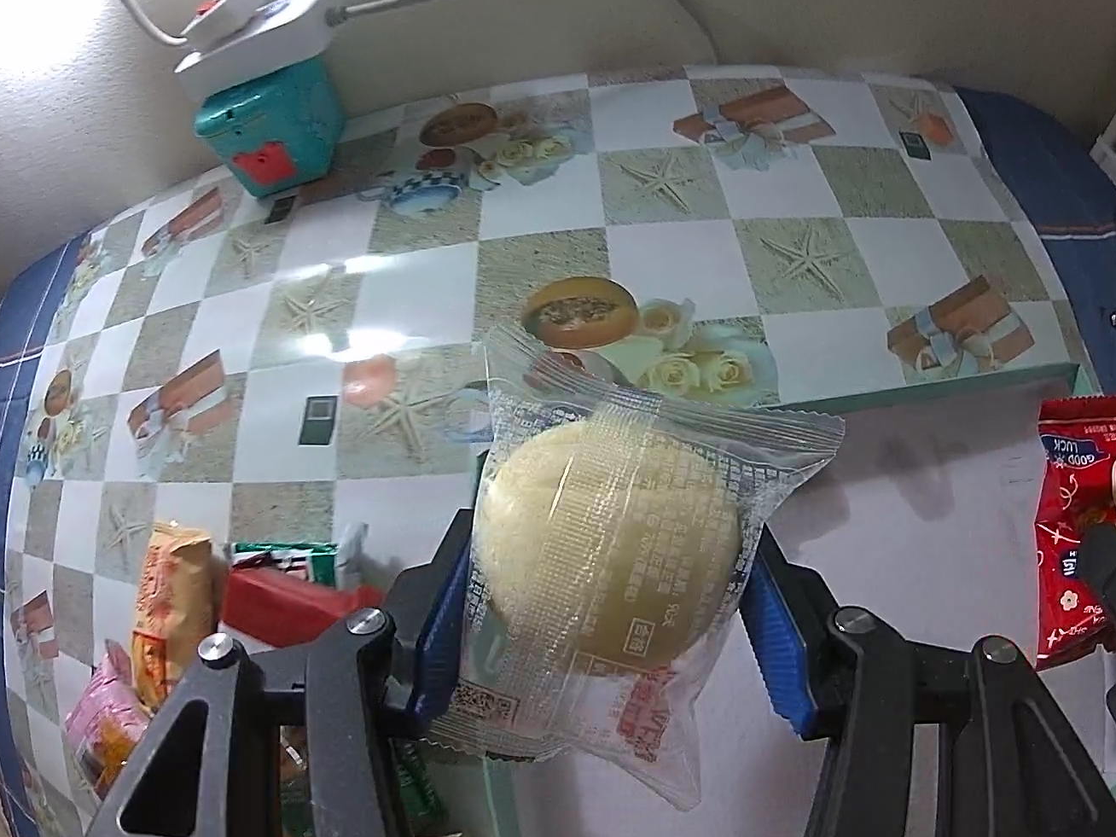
i need the depth for the teal box
(Unit: mm)
Answer: 245
Does the yellow bun at (594, 518) surpass 100 mm in width? True or false?
Answer: false
